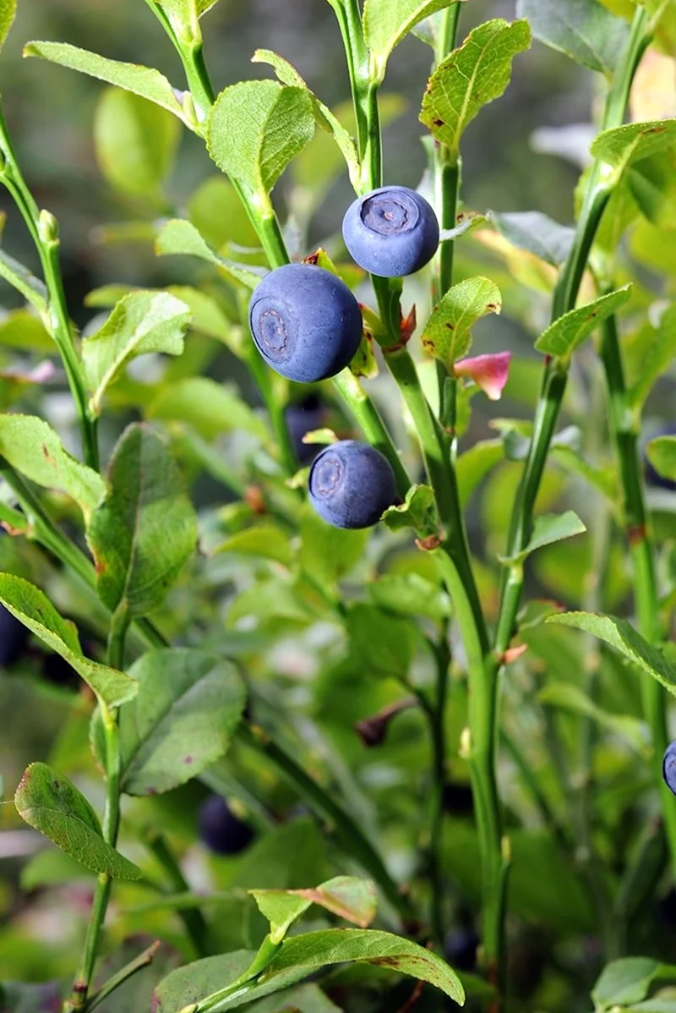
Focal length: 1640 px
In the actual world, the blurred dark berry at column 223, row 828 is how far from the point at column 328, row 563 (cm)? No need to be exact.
4 cm or so.
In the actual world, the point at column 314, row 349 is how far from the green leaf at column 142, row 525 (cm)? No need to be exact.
3 cm or so.
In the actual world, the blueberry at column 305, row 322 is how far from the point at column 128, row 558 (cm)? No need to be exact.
3 cm or so.
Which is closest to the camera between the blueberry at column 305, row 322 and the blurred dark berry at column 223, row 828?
The blueberry is closest.
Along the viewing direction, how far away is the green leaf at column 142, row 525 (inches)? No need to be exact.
I'd estimate 5 in.
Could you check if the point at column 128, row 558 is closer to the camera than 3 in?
No
